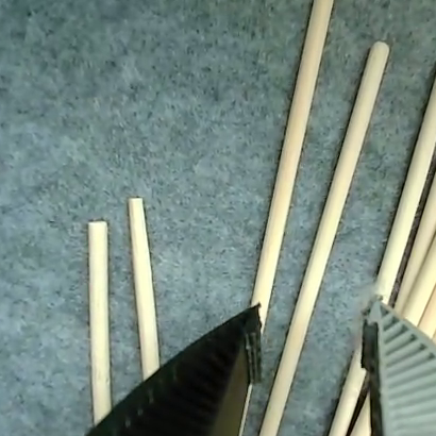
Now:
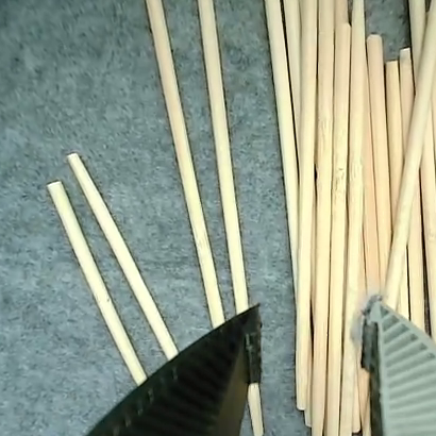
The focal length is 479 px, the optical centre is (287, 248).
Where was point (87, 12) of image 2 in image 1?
[223, 46]
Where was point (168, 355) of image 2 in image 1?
out of view
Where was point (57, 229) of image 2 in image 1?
[78, 274]
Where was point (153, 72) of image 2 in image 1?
[272, 143]
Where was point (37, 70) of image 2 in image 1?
[133, 86]
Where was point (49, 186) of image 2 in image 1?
[92, 224]
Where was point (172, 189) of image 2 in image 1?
[238, 279]
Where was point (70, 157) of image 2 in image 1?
[133, 201]
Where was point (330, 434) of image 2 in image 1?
out of view
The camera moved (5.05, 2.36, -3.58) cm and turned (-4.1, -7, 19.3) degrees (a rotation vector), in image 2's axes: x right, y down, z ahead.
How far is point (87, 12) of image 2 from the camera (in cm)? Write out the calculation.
Same point in image 1: (223, 46)
Lens distortion: small
Corrected for the turn = (223, 46) rotated by (4.1, 7, -19.3) degrees = (210, 33)
Shift in x = 210 - 87 = 123 px
Pixels from centre = 210 - 287 = -77 px
Depth = (focal length * move right - pixels from centre * move ahead) / shift = (479 * 5.05 - (-77) * (-3.58)) / 123 = (2418.95 - 275.66) / 123 = 2143.29 / 123 = 17.4 cm
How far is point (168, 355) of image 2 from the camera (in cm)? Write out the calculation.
Same point in image 1: out of view, so can't triangulate
Estimated depth: about 20.8 cm
